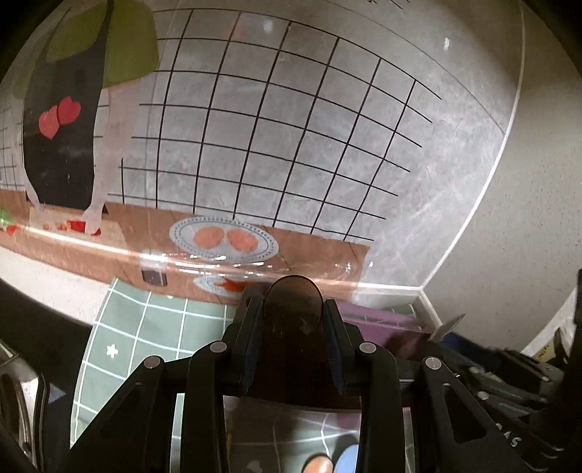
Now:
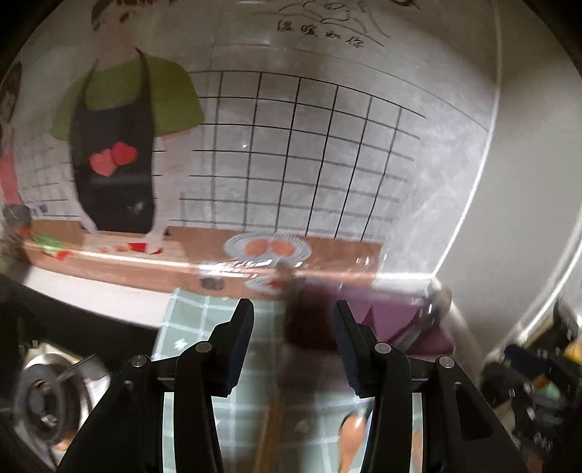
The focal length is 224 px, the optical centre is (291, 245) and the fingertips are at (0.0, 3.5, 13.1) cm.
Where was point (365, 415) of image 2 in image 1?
[332, 458]
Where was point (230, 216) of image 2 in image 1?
[177, 193]
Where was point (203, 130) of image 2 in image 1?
[155, 78]
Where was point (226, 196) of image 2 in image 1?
[173, 166]
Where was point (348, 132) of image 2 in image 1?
[345, 96]
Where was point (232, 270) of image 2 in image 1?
[179, 263]
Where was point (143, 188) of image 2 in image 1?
[83, 153]
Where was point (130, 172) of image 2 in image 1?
[72, 133]
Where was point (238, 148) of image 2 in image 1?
[195, 103]
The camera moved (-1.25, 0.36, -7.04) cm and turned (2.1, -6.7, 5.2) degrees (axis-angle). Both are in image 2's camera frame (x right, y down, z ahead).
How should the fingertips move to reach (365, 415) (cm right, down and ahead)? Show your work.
In image 1: (332, 458)
Lens distortion: too large to triangulate
Depth by eye ~ 20.4 cm
Right of the camera ~ 8.9 cm
Down from the camera ~ 20.5 cm
Offset = (right, down, depth) - fingertips = (8.9, 20.5, 20.4) - (0.0, 3.5, 13.1) = (8.9, 17.0, 7.3) cm
Is that point where the fingertips would close? no
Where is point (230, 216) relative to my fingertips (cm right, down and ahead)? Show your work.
In image 1: (177, 193)
Lens distortion: too large to triangulate
Depth by eye ~ 27.0 cm
Right of the camera ~ -7.7 cm
Down from the camera ~ -3.7 cm
Offset = (right, down, depth) - fingertips = (-7.7, -3.7, 27.0) - (0.0, 3.5, 13.1) = (-7.7, -7.2, 13.9) cm
Is that point where the fingertips would close? no
